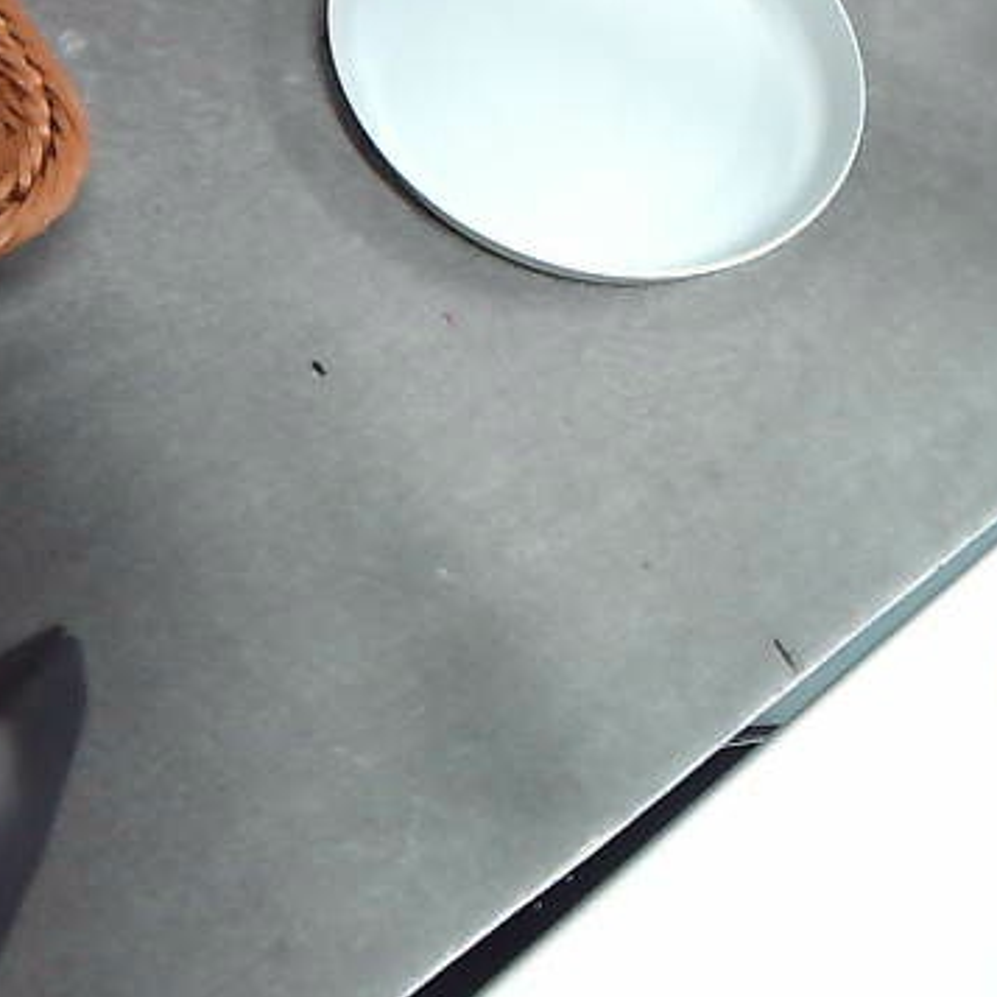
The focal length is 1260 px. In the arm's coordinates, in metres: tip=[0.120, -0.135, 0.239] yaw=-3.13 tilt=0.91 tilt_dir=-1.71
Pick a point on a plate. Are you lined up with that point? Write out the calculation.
Plate: pixel (601, 62)
Spot straight below the gripper: (396, 930)
Offset right in the picture ≈ 0.054 m
Offset up in the picture ≈ 0.273 m
Picture right, in the arm's axes = (cos(yaw), sin(yaw)) = (cos(-3.13), sin(-3.13)) = (-1.000, -0.012)
Picture up, in the arm's axes = (-sin(yaw), cos(yaw)) = (0.012, -1.000)
Move = offset right * picture right + offset up * picture up = 0.054 * (-1.000, -0.012) + 0.273 * (0.012, -1.000) = (-0.051, -0.274) m
New position = tip + move = (0.120, -0.135) + (-0.051, -0.274) = (0.069, -0.409) m
Length of the move = sqrt((-0.051)^2 + (-0.274)^2) = 0.279 m
Lined up (within 0.02 m)? 0.279 >= 0.02, so no
